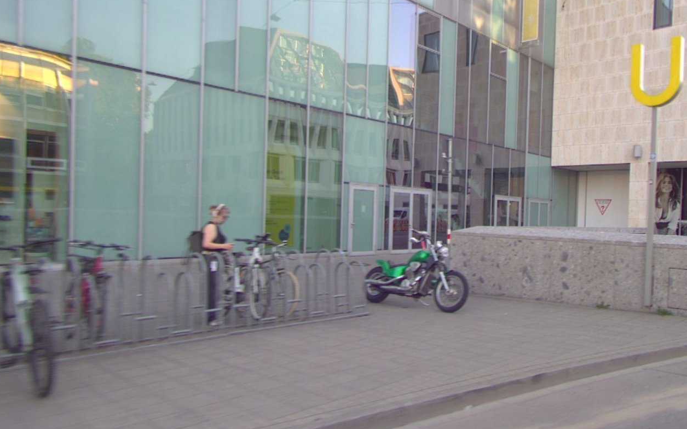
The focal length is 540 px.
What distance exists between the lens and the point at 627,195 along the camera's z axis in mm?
28722

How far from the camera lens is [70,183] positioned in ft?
41.5

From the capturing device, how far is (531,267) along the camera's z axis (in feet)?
32.8

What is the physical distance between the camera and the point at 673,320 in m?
7.33

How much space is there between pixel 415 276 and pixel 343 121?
9690 millimetres

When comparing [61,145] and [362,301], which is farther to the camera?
[61,145]

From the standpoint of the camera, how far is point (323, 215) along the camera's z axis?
26306 millimetres

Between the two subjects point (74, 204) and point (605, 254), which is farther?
point (74, 204)

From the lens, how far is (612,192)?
28559 mm

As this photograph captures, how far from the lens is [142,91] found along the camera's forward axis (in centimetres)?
1368

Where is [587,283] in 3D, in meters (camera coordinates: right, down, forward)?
(4.29, 1.17, 9.17)

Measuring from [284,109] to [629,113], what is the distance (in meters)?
32.1

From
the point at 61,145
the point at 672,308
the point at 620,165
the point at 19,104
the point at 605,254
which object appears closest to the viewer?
the point at 672,308

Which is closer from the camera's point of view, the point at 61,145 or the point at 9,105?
the point at 61,145

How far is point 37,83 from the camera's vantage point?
12625 mm

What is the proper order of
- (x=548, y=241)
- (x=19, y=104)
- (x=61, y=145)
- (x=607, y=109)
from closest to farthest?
(x=548, y=241)
(x=61, y=145)
(x=607, y=109)
(x=19, y=104)

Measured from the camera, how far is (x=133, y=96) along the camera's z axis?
13578mm

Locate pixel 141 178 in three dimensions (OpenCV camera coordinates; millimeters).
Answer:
(-4828, -828, 13669)

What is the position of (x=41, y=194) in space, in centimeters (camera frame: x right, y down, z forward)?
(-653, -42, 1257)

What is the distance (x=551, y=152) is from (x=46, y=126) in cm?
2313

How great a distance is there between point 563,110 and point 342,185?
50.4 feet

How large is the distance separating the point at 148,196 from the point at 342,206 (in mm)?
6301

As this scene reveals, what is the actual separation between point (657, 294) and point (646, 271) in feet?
1.31
